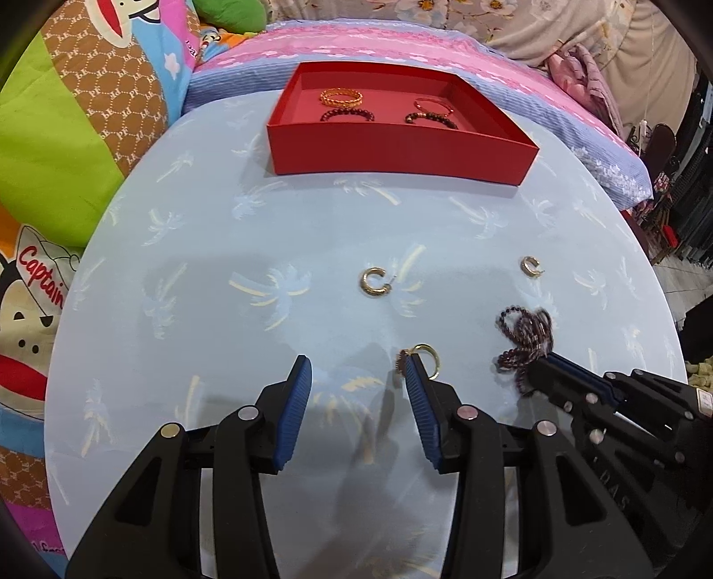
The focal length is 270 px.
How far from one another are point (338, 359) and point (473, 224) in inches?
5.67

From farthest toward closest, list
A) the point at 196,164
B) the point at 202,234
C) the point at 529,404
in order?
the point at 196,164 → the point at 202,234 → the point at 529,404

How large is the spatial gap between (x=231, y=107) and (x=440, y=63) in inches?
15.98

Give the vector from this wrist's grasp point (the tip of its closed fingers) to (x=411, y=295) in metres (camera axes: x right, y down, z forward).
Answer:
(0.033, -0.031, 0.031)

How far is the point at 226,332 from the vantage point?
14.3 centimetres

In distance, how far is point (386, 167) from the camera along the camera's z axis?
21.4 cm

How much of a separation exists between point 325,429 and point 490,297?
5.03 inches

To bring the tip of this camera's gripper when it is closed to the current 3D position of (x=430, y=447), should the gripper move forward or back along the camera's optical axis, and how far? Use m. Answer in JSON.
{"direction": "back", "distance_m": 0.057}

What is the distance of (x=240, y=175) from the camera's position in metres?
0.213

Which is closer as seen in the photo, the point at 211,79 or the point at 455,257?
the point at 455,257

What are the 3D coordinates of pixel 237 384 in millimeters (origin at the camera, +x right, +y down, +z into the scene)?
(-63, 50, 129)

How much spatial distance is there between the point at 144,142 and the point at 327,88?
0.902 feet

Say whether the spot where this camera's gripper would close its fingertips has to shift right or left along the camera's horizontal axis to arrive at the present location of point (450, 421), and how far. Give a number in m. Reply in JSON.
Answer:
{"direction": "right", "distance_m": 0.030}

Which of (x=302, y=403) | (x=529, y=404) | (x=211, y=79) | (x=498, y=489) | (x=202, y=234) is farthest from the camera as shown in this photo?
(x=211, y=79)

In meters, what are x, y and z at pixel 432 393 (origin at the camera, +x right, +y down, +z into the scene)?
(0.027, 0.037, 0.089)

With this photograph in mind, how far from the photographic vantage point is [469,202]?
209mm

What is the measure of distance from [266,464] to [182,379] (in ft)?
0.315

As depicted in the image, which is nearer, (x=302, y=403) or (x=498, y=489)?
(x=498, y=489)

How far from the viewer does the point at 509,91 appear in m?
0.371

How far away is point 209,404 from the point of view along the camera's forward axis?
12.1cm

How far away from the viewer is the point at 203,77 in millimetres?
322

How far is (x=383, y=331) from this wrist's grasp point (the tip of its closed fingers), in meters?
0.027

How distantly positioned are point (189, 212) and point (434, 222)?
19.5 cm

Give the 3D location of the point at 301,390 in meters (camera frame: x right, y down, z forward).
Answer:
(-0.022, 0.040, 0.101)

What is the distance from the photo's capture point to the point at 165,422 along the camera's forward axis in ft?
0.366

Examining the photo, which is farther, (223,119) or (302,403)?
(223,119)

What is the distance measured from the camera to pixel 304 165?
0.676ft
